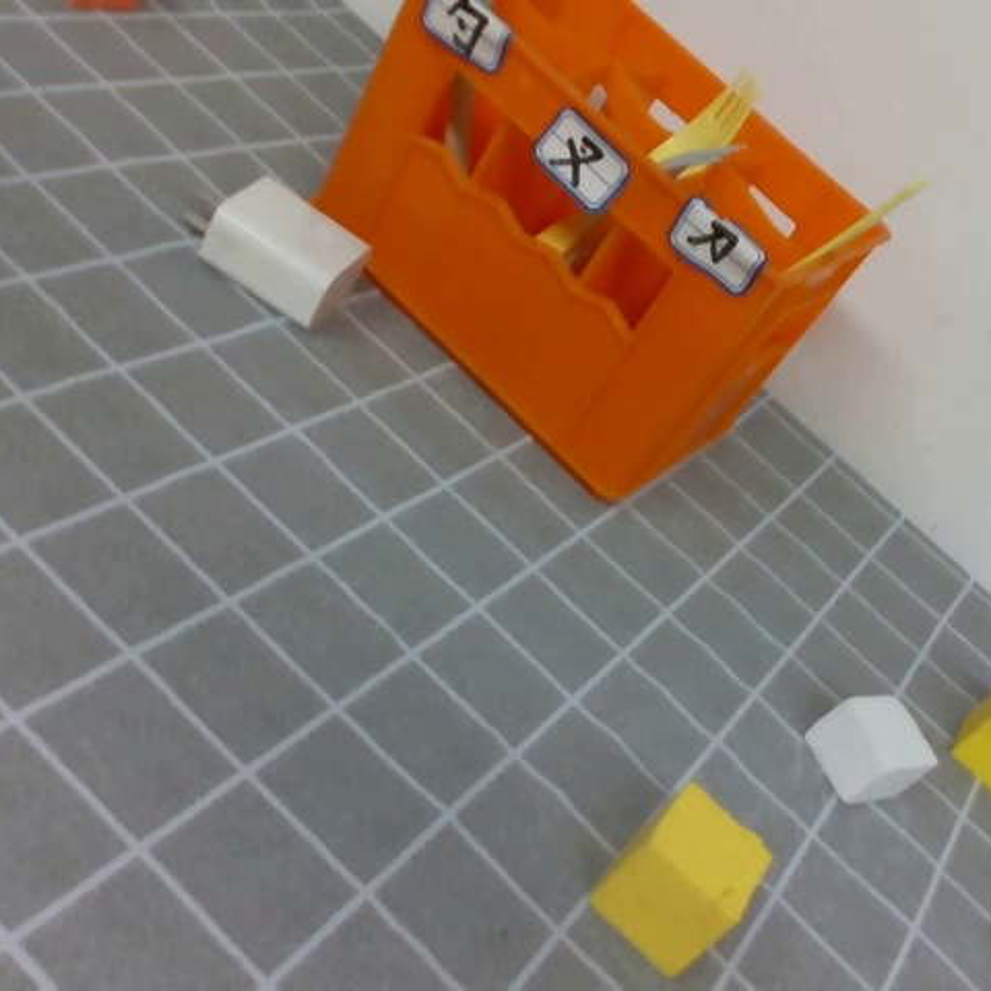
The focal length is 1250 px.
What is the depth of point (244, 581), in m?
0.392
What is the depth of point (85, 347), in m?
0.424
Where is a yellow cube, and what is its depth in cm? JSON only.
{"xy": [682, 882], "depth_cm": 35.9}
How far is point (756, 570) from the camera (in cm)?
55.0
